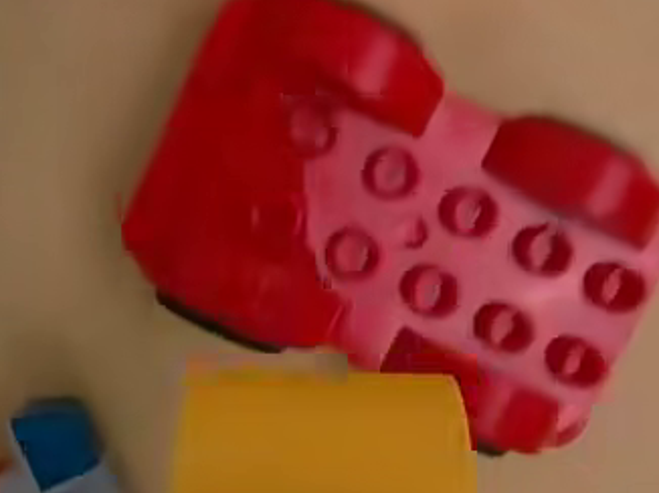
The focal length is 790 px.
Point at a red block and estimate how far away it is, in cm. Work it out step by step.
Position in the image: (334, 209)
Opposite edges: (173, 115), (633, 330)
Size in the image = sqrt((633 - 173)**2 + (330 - 115)**2) = 508 px
Actual size ~ 9.0 cm
Distance from the camera = focal length * actual size / size in the image = 790 * 9.0 / 508 = 14.0 cm
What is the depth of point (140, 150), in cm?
15.3
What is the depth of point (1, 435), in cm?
16.0
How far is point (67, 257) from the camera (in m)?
0.16
